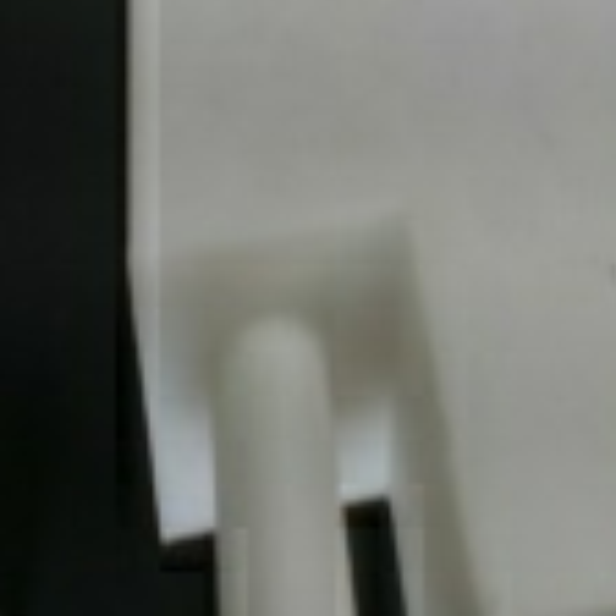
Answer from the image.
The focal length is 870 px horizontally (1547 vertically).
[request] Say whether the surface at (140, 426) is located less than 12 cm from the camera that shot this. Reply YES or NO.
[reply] NO
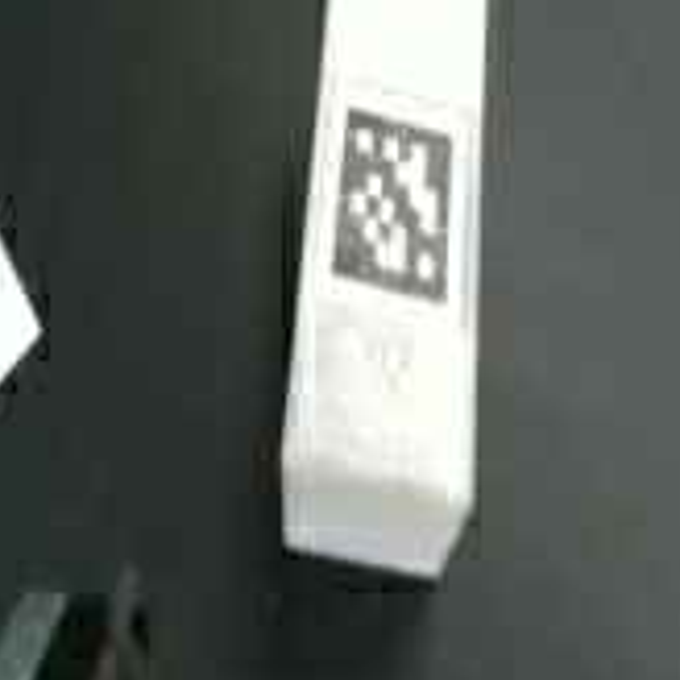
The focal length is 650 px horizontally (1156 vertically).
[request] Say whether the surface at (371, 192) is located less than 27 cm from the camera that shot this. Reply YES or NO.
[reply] YES
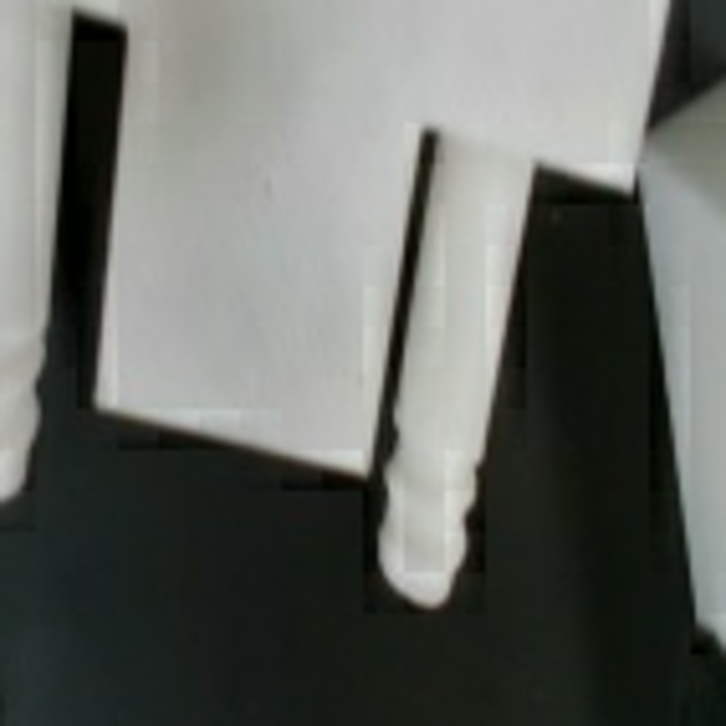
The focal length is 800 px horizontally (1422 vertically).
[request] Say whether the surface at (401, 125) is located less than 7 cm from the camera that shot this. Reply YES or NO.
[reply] NO
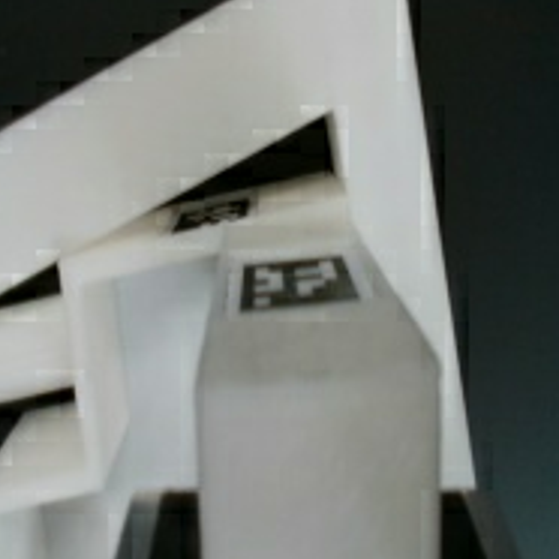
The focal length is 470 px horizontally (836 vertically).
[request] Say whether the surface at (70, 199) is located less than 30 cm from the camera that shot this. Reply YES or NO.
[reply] YES
